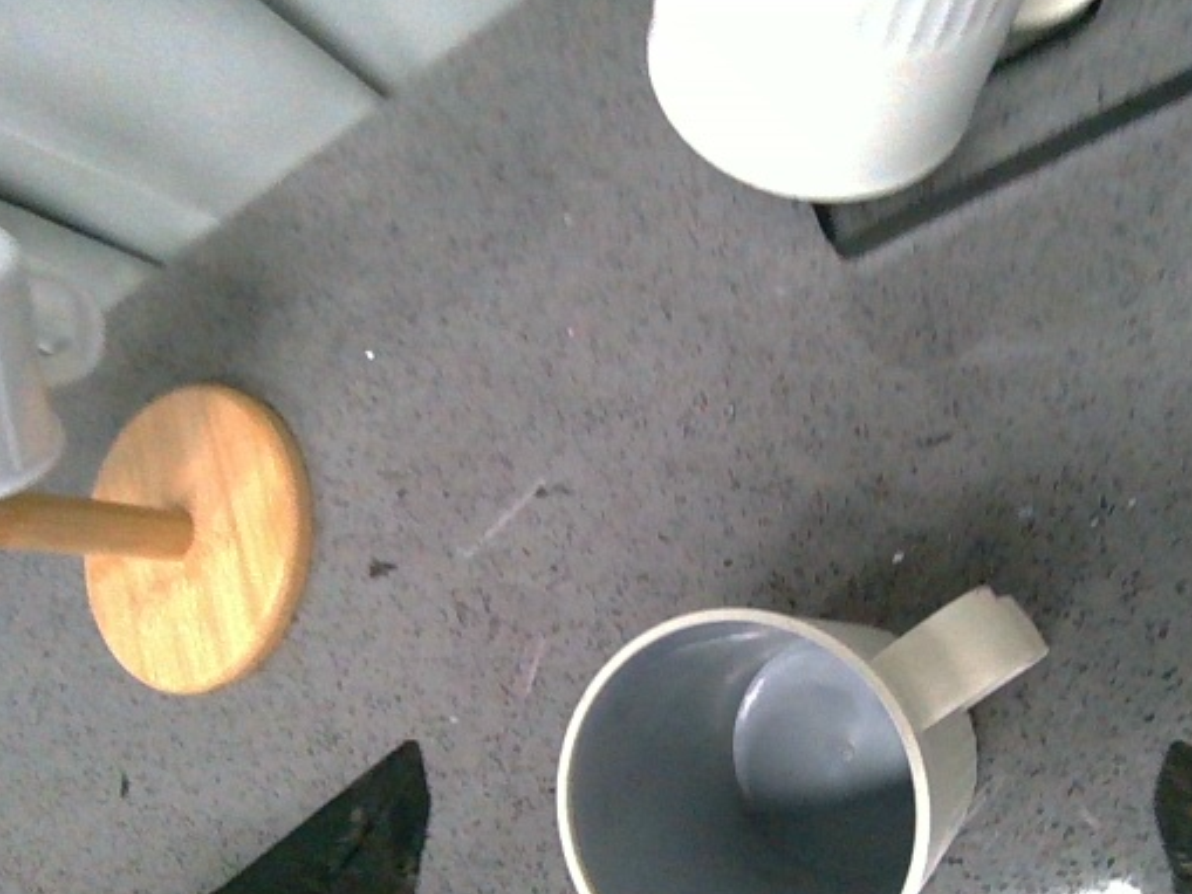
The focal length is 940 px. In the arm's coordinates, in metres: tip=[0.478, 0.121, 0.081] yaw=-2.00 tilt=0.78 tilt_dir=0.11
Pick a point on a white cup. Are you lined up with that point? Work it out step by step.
White cup: pixel (5, 438)
Going straight down, the gripper lands at: (952, 722)
Gap right in the picture: about -0.271 m
Gap up in the picture: about 0.076 m
Picture right, in the arm's axes = (cos(yaw), sin(yaw)) = (cos(-2.00), sin(-2.00)) = (-0.416, -0.909)
Picture up, in the arm's axes = (-sin(yaw), cos(yaw)) = (0.909, -0.416)
Move = gap right * picture right + gap up * picture up = -0.271 * (-0.416, -0.909) + 0.076 * (0.909, -0.416) = (0.182, 0.215) m
Target = tip + move = (0.478, 0.121) + (0.182, 0.215) = (0.660, 0.336) m
Length of the move = sqrt(0.182^2 + 0.215^2) = 0.282 m
Lined up (within 0.02 m)? 0.282 >= 0.02, so no
